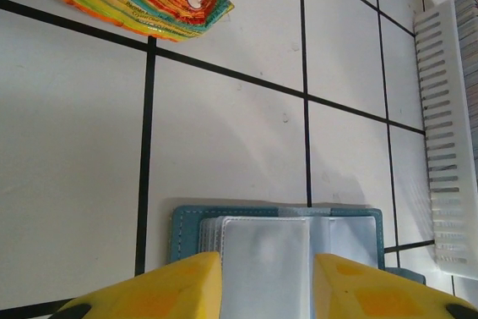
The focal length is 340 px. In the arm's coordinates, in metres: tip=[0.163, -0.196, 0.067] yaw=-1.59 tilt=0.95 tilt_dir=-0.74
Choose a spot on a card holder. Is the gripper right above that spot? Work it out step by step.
Card holder: pixel (343, 234)
Where the gripper would land: (174, 253)
Gap right in the image ≈ 0.107 m
Gap up in the image ≈ 0.004 m
Image right, in the arm's axes = (cos(yaw), sin(yaw)) = (cos(-1.59), sin(-1.59)) = (-0.019, -1.000)
Image up, in the arm's axes = (-sin(yaw), cos(yaw)) = (1.000, -0.019)
Move = gap right * image right + gap up * image up = 0.107 * (-0.019, -1.000) + 0.004 * (1.000, -0.019) = (0.002, -0.107) m
Target = tip + move = (0.163, -0.196) + (0.002, -0.107) = (0.165, -0.303) m
Distance to move = sqrt(0.002^2 + (-0.107)^2) = 0.107 m
Lined up (within 0.02 m)? 0.107 >= 0.02, so no
